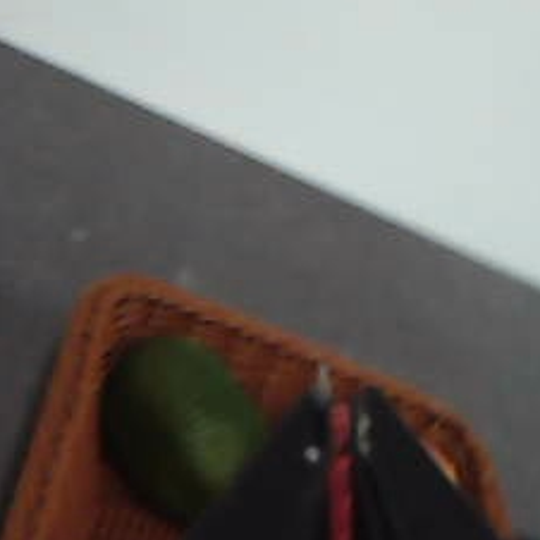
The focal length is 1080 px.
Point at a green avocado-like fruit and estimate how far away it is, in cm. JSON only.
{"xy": [185, 426], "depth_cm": 41.4}
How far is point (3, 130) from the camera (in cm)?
65.1
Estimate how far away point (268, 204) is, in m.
0.748
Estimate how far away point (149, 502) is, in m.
0.424
